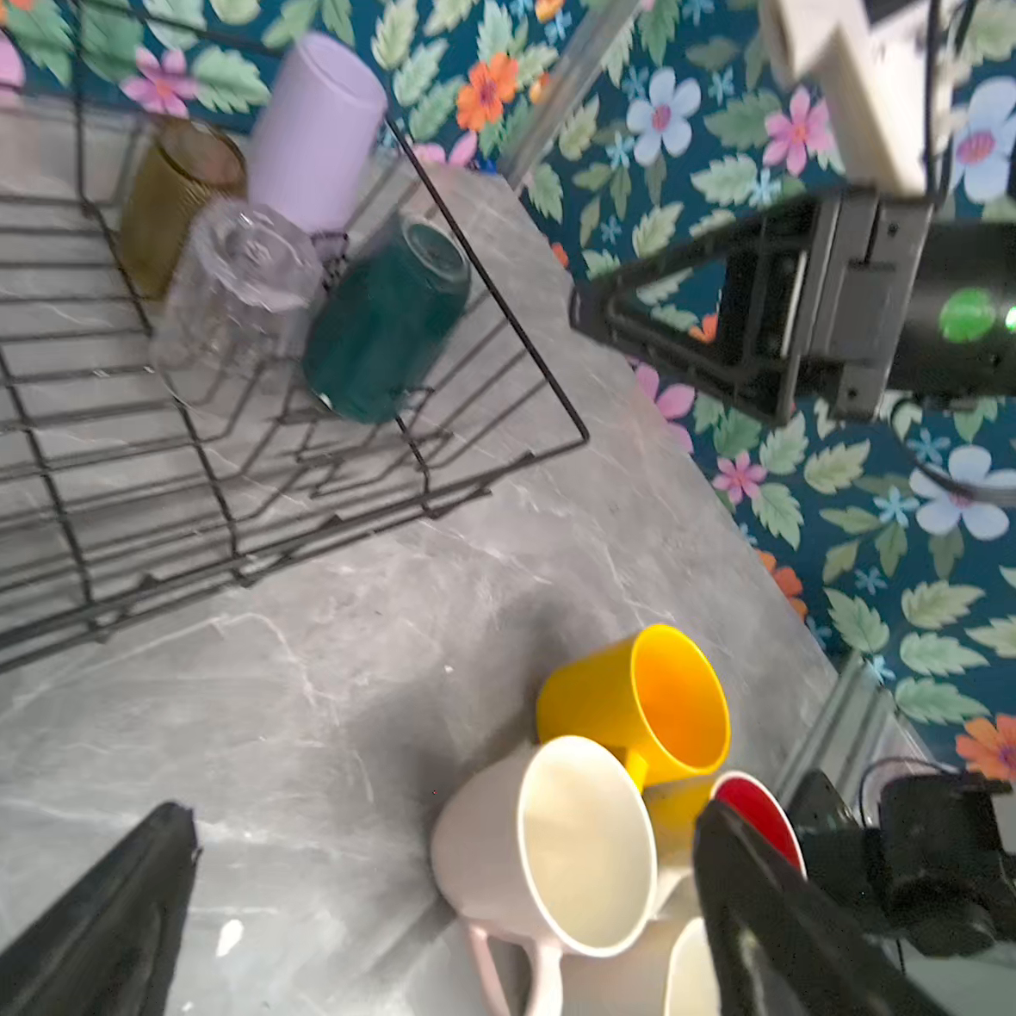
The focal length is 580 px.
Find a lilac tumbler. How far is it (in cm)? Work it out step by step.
Pixel: (322, 117)
Edge pixels: (260, 114), (370, 152)
Size in the image = √((370 − 260)² + (152 − 114)²) = 116 px
True size ≈ 6.9 cm
Depth = focal length × true size ÷ size in the image = 580 × 6.9 ÷ 116 = 34.5 cm
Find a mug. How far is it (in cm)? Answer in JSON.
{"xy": [615, 684], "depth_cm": 33.5}
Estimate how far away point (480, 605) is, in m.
0.42
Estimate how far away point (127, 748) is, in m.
0.27
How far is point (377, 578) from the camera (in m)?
0.39
